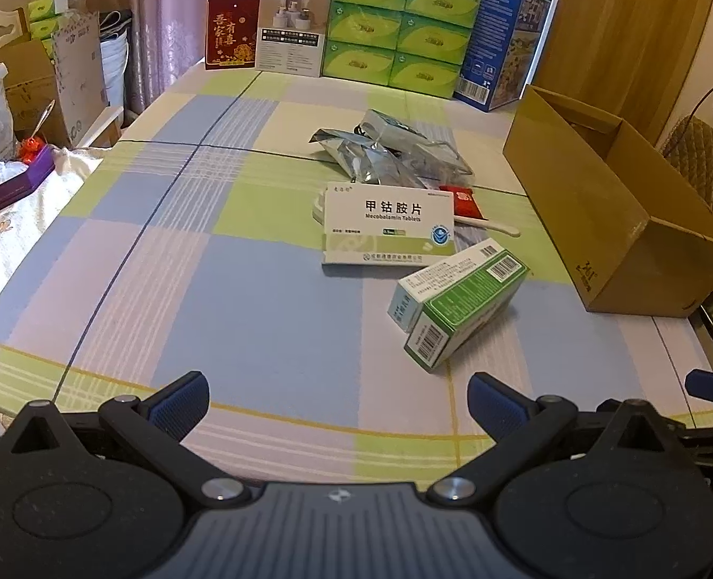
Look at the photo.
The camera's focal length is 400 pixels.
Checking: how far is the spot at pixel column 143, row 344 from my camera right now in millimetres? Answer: It's 266 millimetres away.
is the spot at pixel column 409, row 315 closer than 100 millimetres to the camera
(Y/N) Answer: N
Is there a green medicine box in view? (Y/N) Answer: Y
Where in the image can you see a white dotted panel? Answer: I can't find the white dotted panel in this picture.
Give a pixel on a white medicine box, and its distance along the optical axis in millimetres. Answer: column 388, row 231, 344 millimetres
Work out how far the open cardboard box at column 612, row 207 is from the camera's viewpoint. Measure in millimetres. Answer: About 333 millimetres from the camera.
